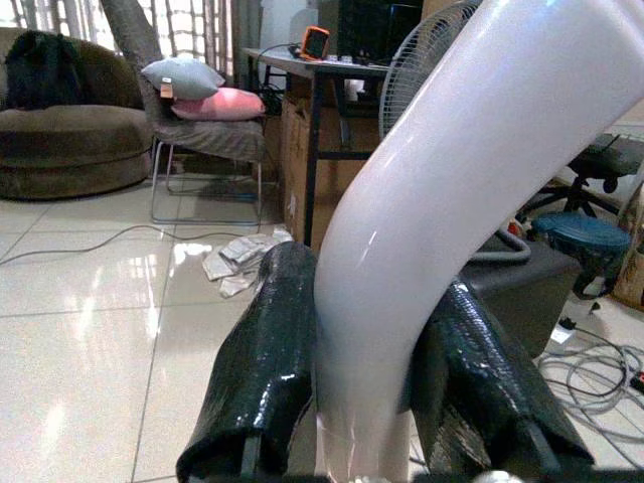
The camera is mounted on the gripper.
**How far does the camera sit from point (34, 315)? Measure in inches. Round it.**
Approximately 40 in

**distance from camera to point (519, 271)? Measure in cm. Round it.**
Approximately 84 cm

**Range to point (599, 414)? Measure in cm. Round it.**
Approximately 88 cm

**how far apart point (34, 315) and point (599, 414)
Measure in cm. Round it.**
Approximately 135 cm

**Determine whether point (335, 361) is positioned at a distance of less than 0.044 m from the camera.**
No

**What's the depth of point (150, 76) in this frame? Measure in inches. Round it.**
Approximately 53 in

